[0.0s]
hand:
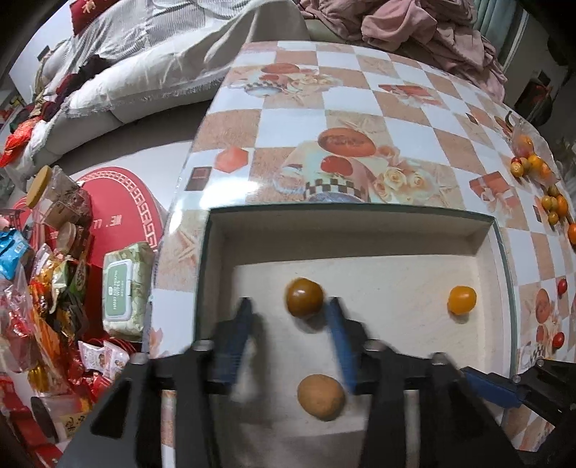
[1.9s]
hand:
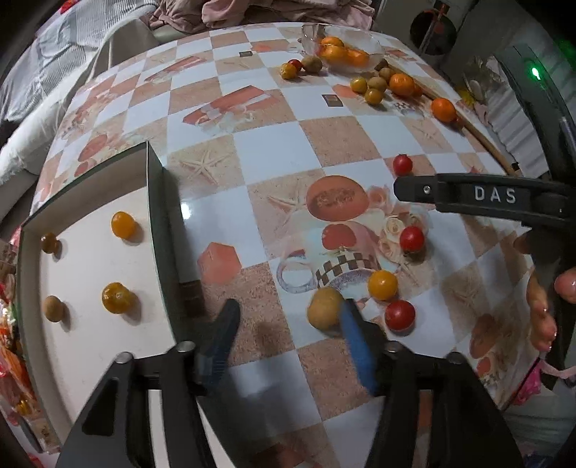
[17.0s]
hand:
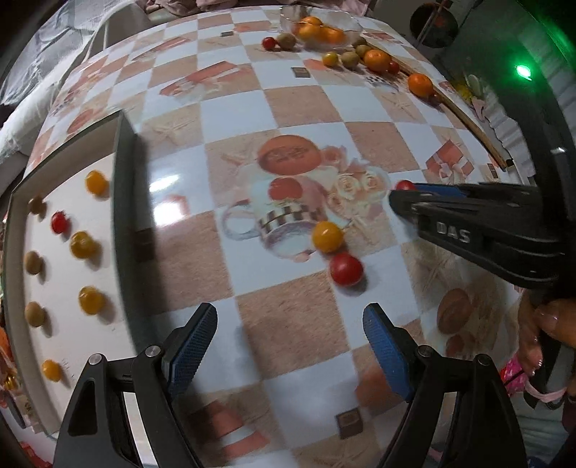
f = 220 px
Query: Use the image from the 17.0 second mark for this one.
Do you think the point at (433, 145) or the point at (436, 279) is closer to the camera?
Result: point at (436, 279)
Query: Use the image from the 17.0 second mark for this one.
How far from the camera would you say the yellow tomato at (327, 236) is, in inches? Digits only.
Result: 6
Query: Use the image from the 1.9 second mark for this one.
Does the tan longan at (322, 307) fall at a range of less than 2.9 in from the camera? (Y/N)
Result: N
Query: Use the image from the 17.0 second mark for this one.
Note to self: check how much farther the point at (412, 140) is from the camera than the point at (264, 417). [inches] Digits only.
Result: 3
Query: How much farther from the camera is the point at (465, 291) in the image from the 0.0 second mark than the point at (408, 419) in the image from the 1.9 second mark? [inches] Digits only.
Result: 3
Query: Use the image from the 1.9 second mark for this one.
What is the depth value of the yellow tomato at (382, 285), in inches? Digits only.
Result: 5
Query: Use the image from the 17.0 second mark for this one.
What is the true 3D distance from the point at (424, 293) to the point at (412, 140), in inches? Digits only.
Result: 6
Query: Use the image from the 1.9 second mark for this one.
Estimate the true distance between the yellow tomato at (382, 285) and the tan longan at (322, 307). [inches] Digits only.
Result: 2
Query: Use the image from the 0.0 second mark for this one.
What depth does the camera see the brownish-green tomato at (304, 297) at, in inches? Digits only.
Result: 4
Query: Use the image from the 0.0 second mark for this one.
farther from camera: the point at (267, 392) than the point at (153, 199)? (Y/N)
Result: N
